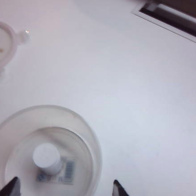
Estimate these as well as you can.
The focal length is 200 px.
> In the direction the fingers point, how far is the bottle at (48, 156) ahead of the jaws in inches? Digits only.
4.9
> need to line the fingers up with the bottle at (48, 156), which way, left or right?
left
